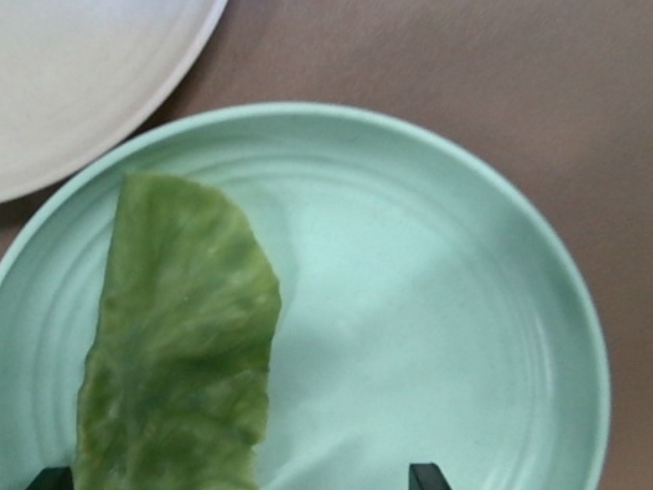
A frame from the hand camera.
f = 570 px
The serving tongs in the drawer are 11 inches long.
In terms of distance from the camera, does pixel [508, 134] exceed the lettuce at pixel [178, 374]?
Yes.
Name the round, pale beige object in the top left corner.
It looks like a plate that is only partly in view.
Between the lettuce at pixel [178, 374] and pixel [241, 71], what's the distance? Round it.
10 centimetres.
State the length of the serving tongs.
11 inches
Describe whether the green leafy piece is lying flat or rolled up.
It is lying mostly flat.
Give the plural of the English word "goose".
Geese
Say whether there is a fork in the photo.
No, there isn't.
